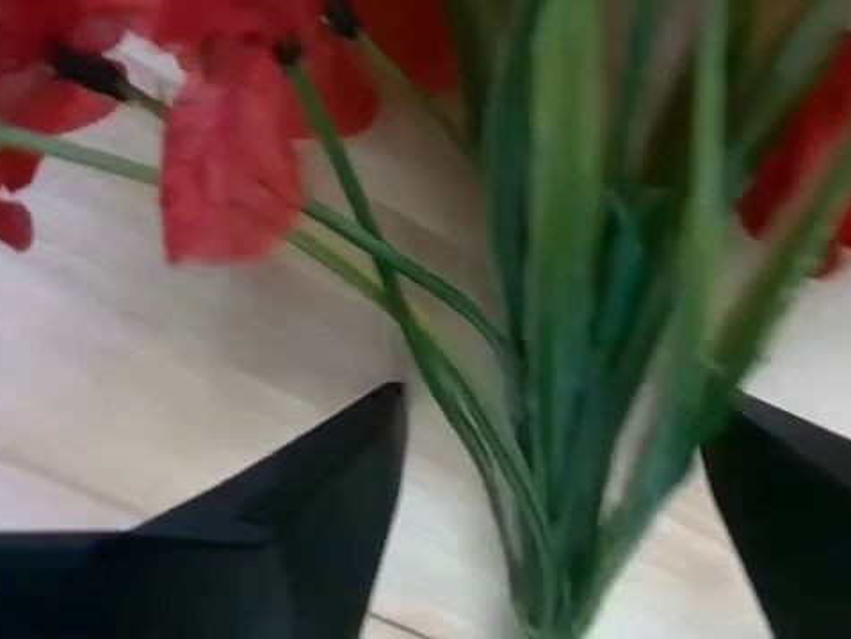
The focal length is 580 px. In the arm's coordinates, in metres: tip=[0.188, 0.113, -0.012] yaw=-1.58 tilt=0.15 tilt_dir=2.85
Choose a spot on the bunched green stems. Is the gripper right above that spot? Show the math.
Bunched green stems: at (551, 355)
Spot straight below the gripper: (565, 410)
Gap right in the picture ~ -0.004 m
Gap up in the picture ~ 0.025 m
Picture right, in the arm's axes = (cos(yaw), sin(yaw)) = (cos(-1.58), sin(-1.58)) = (-0.009, -1.000)
Picture up, in the arm's axes = (-sin(yaw), cos(yaw)) = (1.000, -0.009)
Move = gap right * picture right + gap up * picture up = -0.004 * (-0.009, -1.000) + 0.025 * (1.000, -0.009) = (0.025, 0.004) m
Goal = tip + move = (0.188, 0.113) + (0.025, 0.004) = (0.213, 0.117) m
Distance to move = sqrt(0.025**2 + 0.004**2) = 0.025 m
Lined up (within 0.02 m)? 0.025 >= 0.02, so no
